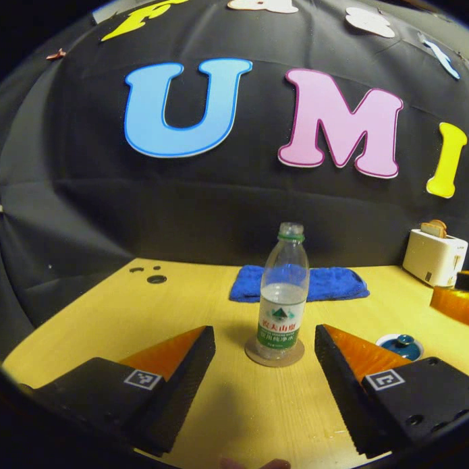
**Question:** To grasp the bottle @ (285,274), what opening width is needed?
a. 57 mm b. 87 mm c. 37 mm d. 132 mm
**Answer:** a.

**Question:** closer to camera: the round coaster @ (297,351) or the bottle @ (285,274)?
a. the round coaster b. the bottle
**Answer:** b.

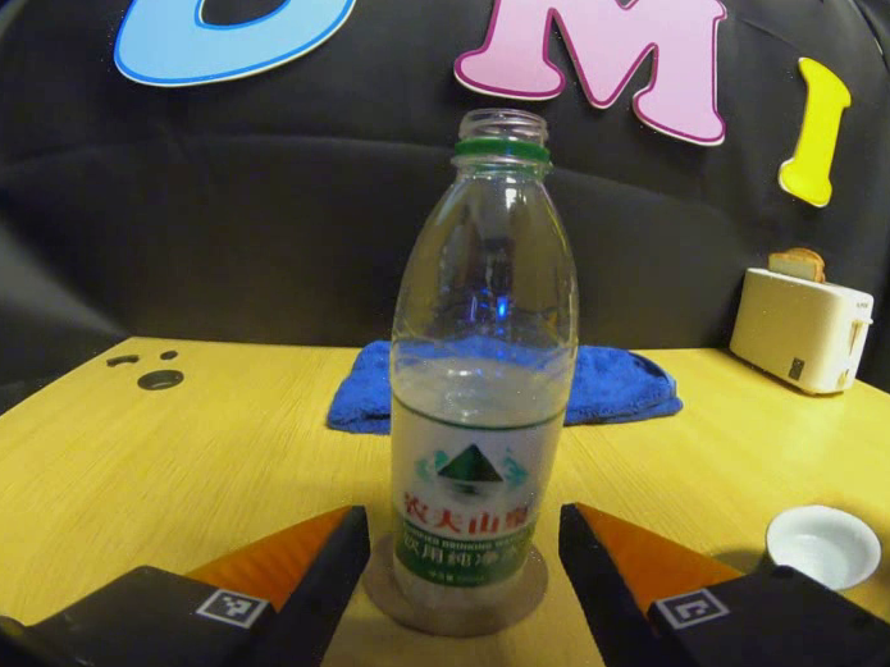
**Question:** closer to camera: the round coaster @ (446,622) or the bottle @ (485,325)?
a. the round coaster b. the bottle
**Answer:** b.

